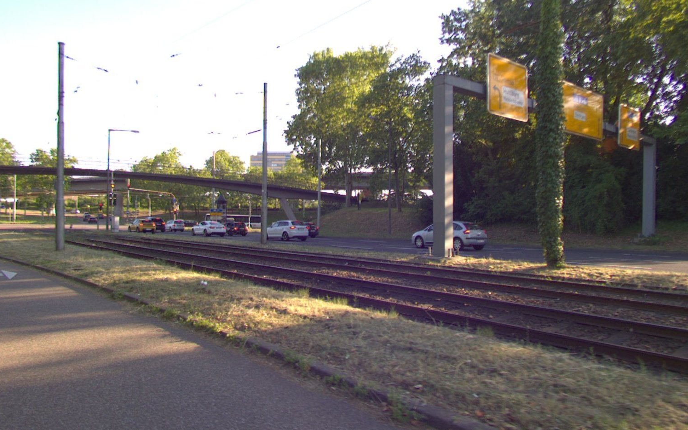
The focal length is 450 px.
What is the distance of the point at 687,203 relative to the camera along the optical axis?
28136 millimetres

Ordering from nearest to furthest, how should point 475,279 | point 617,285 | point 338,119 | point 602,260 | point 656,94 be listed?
point 617,285 → point 475,279 → point 602,260 → point 656,94 → point 338,119

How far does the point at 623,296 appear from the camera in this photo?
9.22 meters

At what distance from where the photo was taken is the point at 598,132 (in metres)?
21.2

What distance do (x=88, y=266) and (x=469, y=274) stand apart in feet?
34.2

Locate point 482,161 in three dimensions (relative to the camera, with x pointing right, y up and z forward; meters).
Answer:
(10.67, 4.04, 35.73)

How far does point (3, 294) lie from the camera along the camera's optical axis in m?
8.86

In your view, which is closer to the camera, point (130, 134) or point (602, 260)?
point (602, 260)

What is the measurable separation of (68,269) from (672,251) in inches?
1052

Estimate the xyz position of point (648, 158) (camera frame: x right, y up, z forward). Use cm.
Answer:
(1703, 306, 2639)

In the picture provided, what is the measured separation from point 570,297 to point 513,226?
87.7ft

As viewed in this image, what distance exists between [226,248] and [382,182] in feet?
87.9

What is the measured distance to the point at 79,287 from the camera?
9.63 meters

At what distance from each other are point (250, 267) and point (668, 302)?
32.3 ft

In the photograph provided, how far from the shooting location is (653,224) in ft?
86.0

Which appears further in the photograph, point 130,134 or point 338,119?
point 338,119

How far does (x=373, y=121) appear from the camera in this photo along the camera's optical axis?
142ft

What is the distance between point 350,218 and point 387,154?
29.4 feet

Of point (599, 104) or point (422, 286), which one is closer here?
point (422, 286)

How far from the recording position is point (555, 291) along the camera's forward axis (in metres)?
9.96

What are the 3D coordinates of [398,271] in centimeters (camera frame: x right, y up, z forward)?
(157, -161, 1331)

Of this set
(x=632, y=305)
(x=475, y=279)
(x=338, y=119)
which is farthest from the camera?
(x=338, y=119)

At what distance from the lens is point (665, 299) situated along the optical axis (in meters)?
8.79
